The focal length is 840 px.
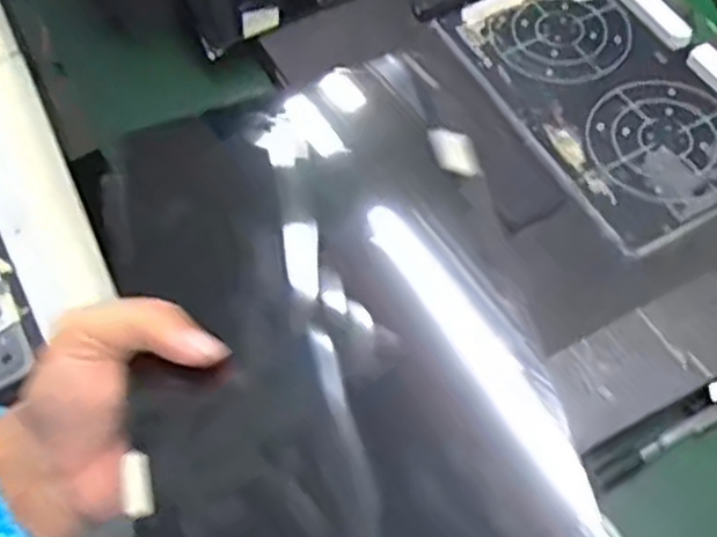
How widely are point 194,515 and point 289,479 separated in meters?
0.038

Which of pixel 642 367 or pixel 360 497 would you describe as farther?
pixel 642 367

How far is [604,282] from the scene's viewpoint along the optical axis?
0.457 meters

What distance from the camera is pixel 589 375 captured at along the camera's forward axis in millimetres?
433

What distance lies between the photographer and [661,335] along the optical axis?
447 millimetres

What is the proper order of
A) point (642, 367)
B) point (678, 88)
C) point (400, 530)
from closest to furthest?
point (400, 530)
point (642, 367)
point (678, 88)

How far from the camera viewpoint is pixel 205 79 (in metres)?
0.564

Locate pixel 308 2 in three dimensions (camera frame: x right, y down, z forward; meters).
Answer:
(-0.035, -0.185, 0.579)

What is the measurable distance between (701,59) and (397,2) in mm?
193

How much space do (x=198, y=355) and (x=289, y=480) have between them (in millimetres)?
61

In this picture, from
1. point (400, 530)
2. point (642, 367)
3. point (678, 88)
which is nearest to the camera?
point (400, 530)

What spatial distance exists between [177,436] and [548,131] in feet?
0.973

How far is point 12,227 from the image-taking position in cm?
64.4

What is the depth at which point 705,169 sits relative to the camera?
1.608ft

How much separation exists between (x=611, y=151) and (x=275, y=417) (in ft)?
0.905

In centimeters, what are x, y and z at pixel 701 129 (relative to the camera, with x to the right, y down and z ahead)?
(20.4, -8.3, 50.4)

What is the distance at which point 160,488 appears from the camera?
325 millimetres

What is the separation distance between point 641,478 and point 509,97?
0.233 meters

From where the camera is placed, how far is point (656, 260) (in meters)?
0.467

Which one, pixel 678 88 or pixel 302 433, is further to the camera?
pixel 678 88

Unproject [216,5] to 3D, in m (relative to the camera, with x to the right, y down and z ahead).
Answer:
(-0.093, -0.172, 0.545)

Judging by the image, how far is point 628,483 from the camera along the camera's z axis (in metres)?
0.432
